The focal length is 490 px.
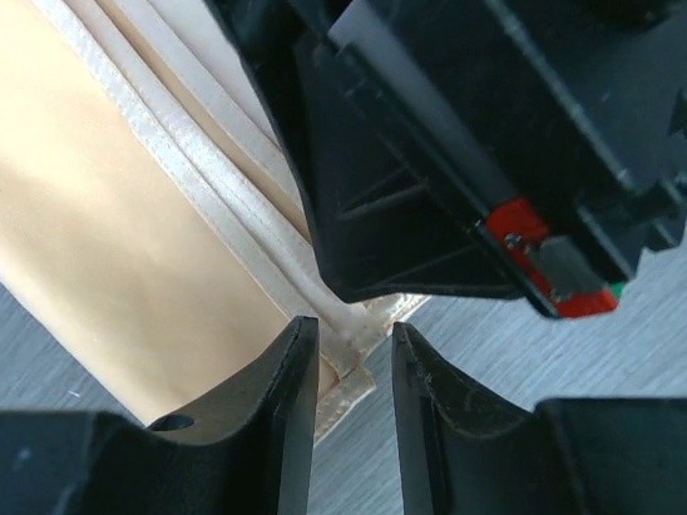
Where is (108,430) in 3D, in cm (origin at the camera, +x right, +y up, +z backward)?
(-1.6, -1.2, -3.4)

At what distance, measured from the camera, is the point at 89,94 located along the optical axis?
0.158 m

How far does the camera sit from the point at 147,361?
0.157 m

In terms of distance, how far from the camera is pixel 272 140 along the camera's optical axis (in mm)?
154

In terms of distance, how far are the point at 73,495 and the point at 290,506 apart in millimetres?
67

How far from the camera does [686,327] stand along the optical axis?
16.2 cm

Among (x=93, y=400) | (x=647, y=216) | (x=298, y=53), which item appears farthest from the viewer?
(x=93, y=400)

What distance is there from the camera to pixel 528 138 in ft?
0.161

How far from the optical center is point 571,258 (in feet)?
0.182

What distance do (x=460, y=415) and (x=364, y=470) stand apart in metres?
0.112

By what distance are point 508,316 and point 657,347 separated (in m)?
0.054

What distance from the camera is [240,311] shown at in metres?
0.159

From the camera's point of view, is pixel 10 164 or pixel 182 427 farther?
pixel 10 164

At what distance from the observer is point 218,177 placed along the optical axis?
15.5 cm

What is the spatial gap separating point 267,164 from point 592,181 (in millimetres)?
118

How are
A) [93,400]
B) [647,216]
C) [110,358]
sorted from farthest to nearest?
[93,400], [110,358], [647,216]

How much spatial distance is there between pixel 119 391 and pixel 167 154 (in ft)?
0.248

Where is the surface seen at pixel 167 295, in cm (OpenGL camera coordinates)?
(-5.6, -1.2, -15.9)

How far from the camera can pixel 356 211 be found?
0.112 metres

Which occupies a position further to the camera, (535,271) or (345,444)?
(345,444)

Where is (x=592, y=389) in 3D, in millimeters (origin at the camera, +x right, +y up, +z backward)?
(88, -46, -167)

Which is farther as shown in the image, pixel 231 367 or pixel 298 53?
pixel 231 367

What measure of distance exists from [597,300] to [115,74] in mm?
153
